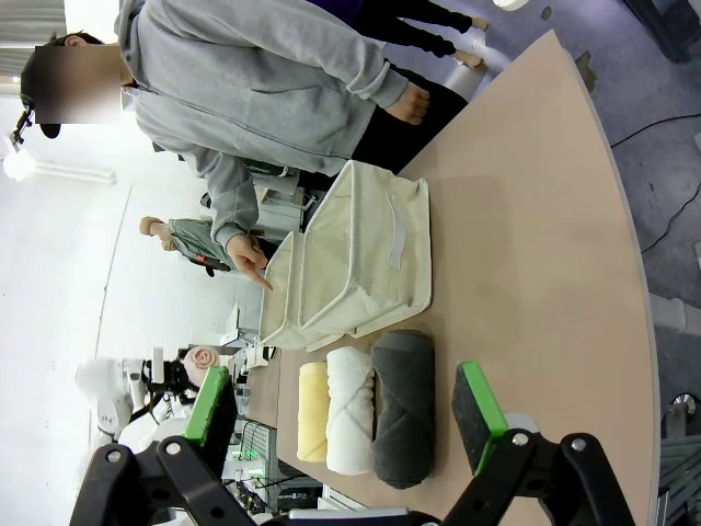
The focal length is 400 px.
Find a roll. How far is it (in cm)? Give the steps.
Location: (352, 375)
Opposite edges: (329, 411), (374, 411)
Apparent size = 374 - 329 = 45 px
Real size ≈ 7.5 cm
Distance from the camera = focal length * real size / apparent size = 400 * 7.5 / 45 = 66.7 cm
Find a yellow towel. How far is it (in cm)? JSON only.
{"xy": [312, 415], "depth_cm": 78.6}
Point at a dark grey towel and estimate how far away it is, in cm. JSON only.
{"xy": [402, 355], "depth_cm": 50.8}
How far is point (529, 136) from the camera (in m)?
0.424
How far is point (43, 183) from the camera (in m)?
4.958
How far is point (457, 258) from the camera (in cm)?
52.6
